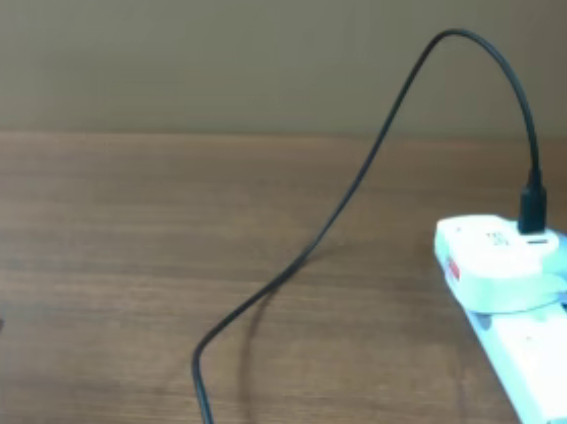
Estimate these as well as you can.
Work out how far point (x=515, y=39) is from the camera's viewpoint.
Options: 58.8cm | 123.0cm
58.8cm

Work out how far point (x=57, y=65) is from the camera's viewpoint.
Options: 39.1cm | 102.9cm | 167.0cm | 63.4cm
63.4cm

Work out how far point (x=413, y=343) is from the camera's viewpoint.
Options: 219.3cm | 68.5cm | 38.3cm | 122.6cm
38.3cm

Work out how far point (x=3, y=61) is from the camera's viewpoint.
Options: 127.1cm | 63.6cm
63.6cm

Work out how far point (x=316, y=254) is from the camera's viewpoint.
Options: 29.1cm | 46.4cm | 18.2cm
46.4cm

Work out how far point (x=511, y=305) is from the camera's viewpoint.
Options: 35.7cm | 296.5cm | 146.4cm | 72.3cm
35.7cm

